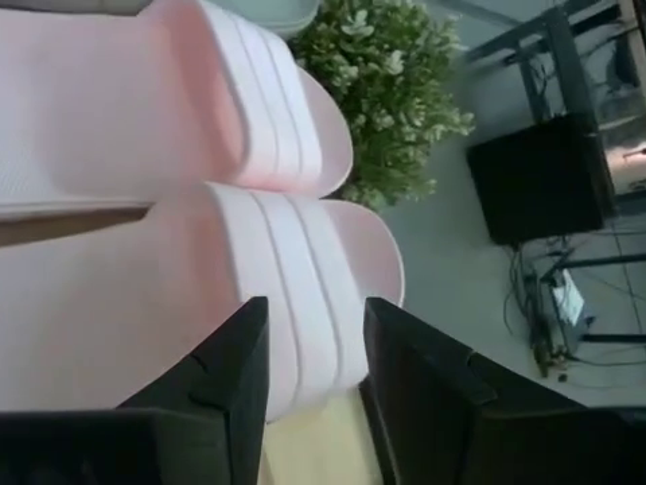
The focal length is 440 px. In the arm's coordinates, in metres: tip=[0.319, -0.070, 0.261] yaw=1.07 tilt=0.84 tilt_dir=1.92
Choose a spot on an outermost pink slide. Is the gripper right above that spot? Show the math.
Outermost pink slide: at (127, 317)
Going straight down, the gripper lands at: (142, 328)
Offset right in the picture ≈ -0.006 m
Offset up in the picture ≈ 0.006 m
Picture right, in the arm's axes = (cos(yaw), sin(yaw)) = (cos(1.07), sin(1.07)) = (0.480, 0.877)
Picture up, in the arm's axes = (-sin(yaw), cos(yaw)) = (-0.877, 0.480)
Move = offset right × picture right + offset up × picture up = -0.006 × (0.480, 0.877) + 0.006 × (-0.877, 0.480) = (-0.008, -0.002) m
New position = tip + move = (0.319, -0.070) + (-0.008, -0.002) = (0.311, -0.072) m
Length of the move = √((-0.008)² + (-0.002)²) = 0.008 m
Lined up (within 0.02 m)? 0.008 < 0.02, so yes
